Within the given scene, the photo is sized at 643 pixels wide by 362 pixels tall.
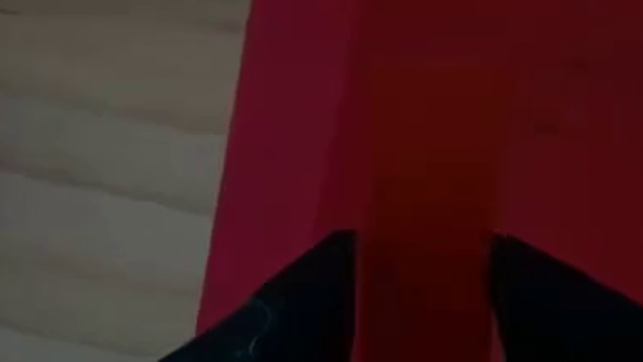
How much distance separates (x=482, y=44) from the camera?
6.08 inches

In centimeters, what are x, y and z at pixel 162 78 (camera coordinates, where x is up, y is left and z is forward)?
(3.4, 5.1, 18.3)

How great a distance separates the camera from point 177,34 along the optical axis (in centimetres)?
18.0

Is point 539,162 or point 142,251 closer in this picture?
point 539,162

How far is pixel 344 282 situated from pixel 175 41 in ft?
0.404

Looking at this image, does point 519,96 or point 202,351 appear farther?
point 519,96

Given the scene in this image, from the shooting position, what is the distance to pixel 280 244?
17.9 cm

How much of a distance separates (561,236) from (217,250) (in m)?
0.109

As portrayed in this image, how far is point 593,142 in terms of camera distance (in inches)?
6.00

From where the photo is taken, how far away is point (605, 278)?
0.157 meters

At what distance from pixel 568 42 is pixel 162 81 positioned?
5.00 inches

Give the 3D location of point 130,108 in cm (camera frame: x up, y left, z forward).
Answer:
(2.4, 6.2, 18.7)

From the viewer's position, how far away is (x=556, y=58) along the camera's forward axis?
15.1cm

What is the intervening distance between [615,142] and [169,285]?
15.1 centimetres

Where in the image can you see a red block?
[413,189]

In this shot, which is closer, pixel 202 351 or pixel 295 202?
pixel 202 351

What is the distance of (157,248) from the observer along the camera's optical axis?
19.2cm

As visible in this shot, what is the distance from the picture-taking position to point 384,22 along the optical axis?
0.160 m
